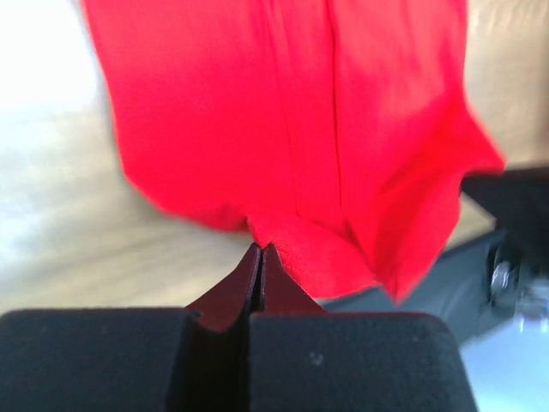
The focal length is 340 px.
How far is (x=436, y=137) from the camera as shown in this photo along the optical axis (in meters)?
0.25

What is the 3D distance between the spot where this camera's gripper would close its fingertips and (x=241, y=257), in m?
0.08

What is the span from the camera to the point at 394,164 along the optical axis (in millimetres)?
240

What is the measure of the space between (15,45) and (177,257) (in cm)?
13.1

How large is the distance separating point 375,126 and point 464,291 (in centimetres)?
22.2

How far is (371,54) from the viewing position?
219 millimetres

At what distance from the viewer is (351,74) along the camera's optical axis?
0.702ft

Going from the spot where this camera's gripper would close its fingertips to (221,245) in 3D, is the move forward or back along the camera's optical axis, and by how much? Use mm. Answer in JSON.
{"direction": "forward", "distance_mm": 69}

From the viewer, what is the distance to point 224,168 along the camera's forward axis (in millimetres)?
194

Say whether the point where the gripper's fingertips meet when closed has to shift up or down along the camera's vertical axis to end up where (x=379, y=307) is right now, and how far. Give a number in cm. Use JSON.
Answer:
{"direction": "down", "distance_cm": 6.8}

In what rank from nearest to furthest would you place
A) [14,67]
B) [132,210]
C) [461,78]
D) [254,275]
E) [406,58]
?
[254,275]
[14,67]
[132,210]
[406,58]
[461,78]

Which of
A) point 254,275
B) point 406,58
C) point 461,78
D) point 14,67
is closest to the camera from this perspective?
point 254,275

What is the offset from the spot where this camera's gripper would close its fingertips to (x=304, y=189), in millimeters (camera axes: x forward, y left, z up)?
(69, -24, 32)

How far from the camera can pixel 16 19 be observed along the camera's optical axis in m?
0.15

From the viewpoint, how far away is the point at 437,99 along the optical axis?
251 mm

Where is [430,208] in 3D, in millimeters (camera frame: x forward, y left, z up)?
(217, -100, 1)

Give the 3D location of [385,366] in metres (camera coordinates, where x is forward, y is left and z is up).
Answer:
(0.030, -0.010, -0.014)

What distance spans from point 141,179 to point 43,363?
0.16 meters

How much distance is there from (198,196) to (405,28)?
178 mm

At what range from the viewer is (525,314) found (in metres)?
0.41

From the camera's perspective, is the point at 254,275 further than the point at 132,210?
No

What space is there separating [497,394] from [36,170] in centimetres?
56.0

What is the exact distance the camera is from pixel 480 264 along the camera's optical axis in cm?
34.5

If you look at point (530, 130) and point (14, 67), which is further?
point (530, 130)

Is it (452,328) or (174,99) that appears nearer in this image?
(174,99)

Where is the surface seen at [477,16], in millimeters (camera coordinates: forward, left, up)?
(259, -156, 151)

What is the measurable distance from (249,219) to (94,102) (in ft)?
0.33
